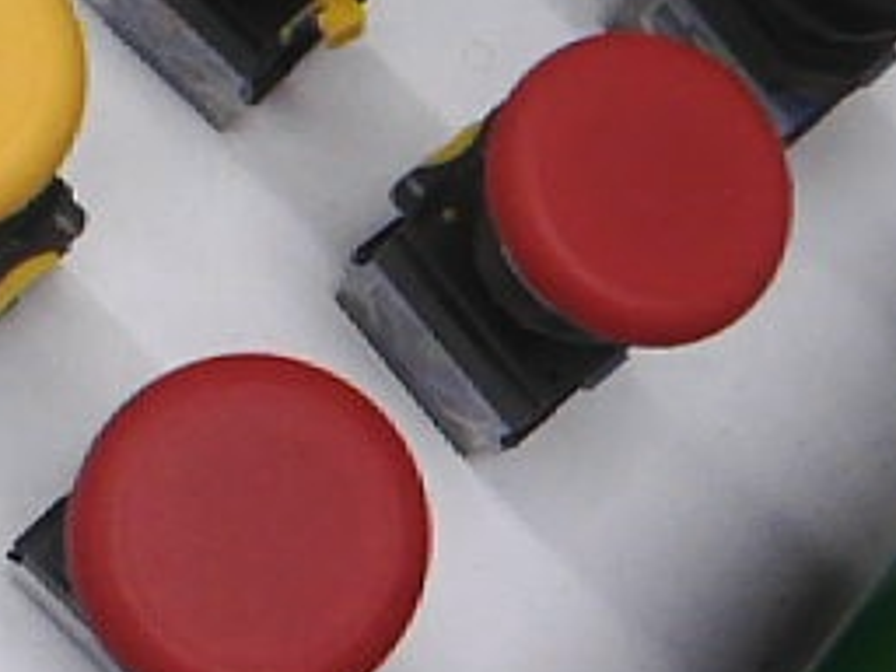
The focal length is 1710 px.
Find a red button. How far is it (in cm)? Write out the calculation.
Location: (246, 526)
Edge pixels: (122, 409), (377, 664)
Size in pixels = √((377 - 122)² + (664 - 409)²) = 361 px
Physical size ≈ 3.8 cm
Depth = focal length × physical size / size in pixels = 1710 × 3.8 / 361 = 18.0 cm
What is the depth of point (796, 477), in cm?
28.1
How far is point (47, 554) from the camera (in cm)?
21.3
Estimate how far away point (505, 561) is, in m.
0.263
